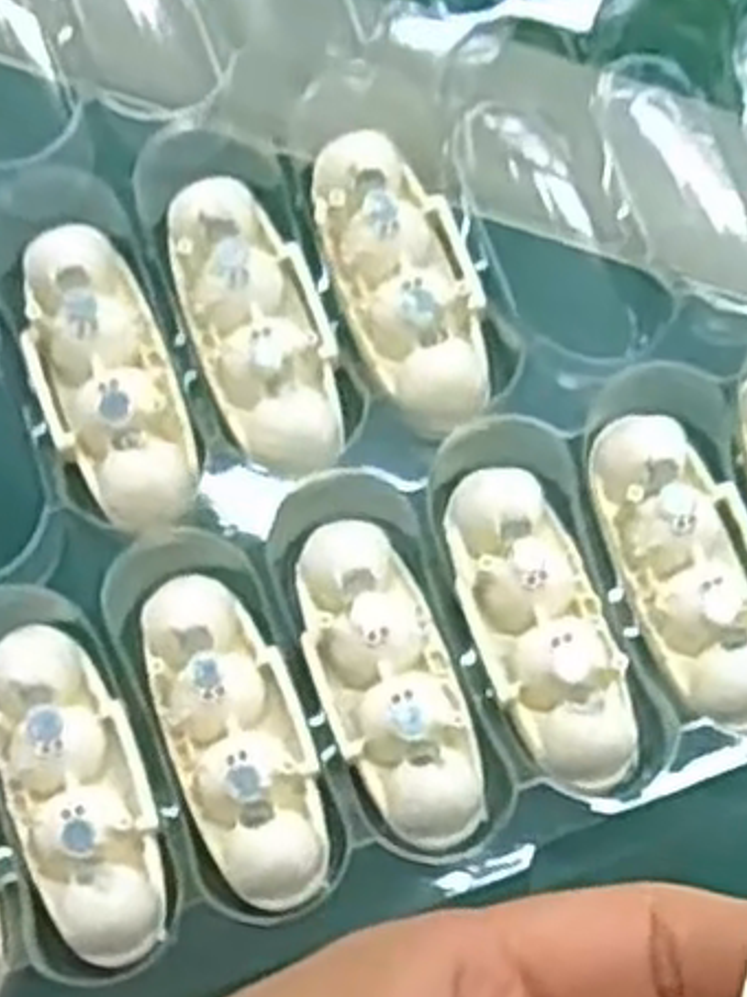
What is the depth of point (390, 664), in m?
0.268
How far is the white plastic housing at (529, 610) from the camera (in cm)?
27.6
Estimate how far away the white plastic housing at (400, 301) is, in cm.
28.9
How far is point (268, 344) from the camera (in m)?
0.281
